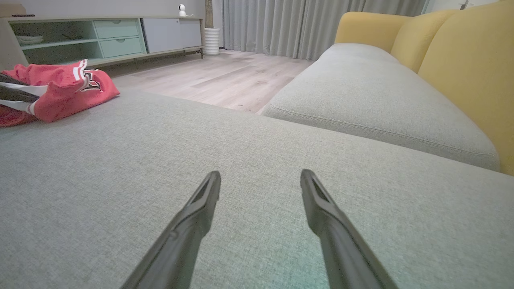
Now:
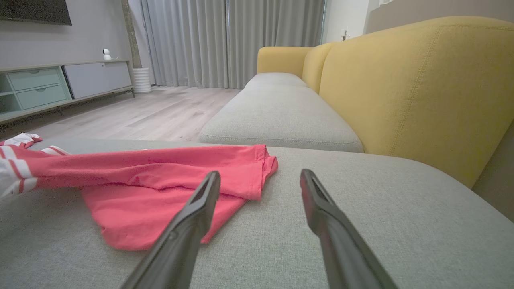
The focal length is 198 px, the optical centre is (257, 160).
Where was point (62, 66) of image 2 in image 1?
[140, 18]
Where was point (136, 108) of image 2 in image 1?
[202, 69]
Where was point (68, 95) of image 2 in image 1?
[143, 48]
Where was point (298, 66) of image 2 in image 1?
[387, 39]
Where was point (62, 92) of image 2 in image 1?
[138, 45]
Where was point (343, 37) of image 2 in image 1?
[463, 6]
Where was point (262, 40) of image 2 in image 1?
[346, 6]
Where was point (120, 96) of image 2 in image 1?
[189, 56]
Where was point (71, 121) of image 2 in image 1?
[143, 75]
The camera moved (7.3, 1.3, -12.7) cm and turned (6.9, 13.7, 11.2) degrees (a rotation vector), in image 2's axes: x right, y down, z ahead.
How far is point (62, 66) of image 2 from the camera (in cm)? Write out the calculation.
Match in image 1: (140, 18)
Lens distortion: too large to triangulate
Estimated depth ≈ 176.6 cm
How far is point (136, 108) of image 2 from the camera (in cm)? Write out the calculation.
Match in image 1: (202, 69)
Lens distortion: small
With the camera's turn undone = (202, 69) rotated by (-6.9, -13.7, -11.2) degrees = (134, 106)
Disparity in x = 134 − 136 = -2 px, too small to triangulate
Estimated depth ≈ 224.9 cm
